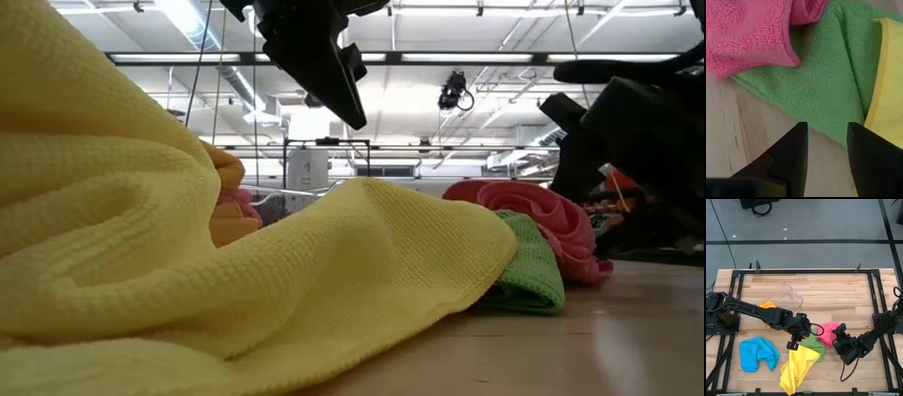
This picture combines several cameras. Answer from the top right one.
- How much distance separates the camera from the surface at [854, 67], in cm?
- approx. 20.7cm
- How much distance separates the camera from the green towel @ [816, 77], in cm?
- approx. 21.1cm
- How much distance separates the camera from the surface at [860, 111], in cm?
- approx. 20.7cm
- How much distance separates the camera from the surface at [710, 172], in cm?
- approx. 22.7cm
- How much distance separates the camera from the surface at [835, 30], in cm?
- approx. 20.4cm
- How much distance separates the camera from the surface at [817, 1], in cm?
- approx. 19.8cm
